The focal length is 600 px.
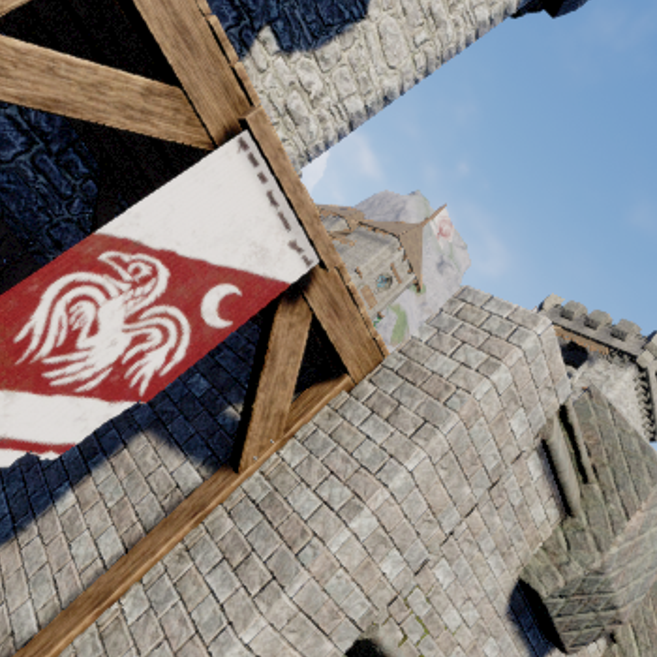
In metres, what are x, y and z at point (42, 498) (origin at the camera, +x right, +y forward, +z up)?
(-2.62, 5.90, -1.52)

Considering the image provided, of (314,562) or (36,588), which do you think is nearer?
(314,562)

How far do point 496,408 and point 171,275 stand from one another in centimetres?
268

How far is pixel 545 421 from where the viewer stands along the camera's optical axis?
17.2ft

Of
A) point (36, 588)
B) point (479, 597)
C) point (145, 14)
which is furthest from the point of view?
point (479, 597)

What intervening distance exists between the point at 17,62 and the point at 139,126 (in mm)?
700

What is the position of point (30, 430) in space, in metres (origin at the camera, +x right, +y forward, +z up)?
(-1.71, 3.65, -0.57)

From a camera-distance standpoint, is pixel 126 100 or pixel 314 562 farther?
pixel 314 562

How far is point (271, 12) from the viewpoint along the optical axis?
30.1ft

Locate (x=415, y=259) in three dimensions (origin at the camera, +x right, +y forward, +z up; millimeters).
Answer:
(9012, 60770, 7239)

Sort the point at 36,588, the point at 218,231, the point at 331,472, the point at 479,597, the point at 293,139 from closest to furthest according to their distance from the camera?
the point at 218,231
the point at 331,472
the point at 36,588
the point at 479,597
the point at 293,139

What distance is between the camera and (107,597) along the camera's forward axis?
15.3 feet

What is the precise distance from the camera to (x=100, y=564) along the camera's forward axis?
5.02 meters

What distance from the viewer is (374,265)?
5773 cm

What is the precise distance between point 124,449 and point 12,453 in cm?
230

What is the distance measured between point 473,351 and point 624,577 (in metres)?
2.98

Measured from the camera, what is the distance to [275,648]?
424 cm

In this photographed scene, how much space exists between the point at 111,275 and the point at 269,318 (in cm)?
140

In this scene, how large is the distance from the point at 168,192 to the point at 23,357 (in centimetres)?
122

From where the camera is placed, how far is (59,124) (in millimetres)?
8181

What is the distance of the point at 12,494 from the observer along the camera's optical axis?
241 inches

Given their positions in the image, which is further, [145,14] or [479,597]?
[479,597]

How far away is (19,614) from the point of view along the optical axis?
5.00 metres
